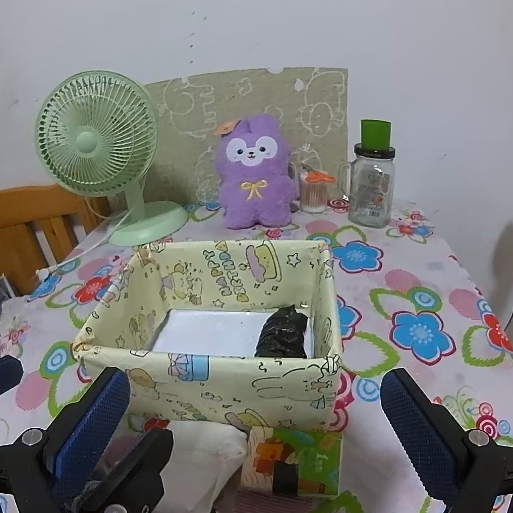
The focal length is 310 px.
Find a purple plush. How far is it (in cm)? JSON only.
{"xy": [254, 172], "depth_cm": 50.8}
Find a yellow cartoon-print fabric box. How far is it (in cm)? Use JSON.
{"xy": [237, 382], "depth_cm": 19.4}
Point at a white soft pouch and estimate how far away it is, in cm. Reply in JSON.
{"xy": [202, 462], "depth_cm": 18.5}
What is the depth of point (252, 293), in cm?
33.2
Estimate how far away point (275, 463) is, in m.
0.195
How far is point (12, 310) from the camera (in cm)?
58.0
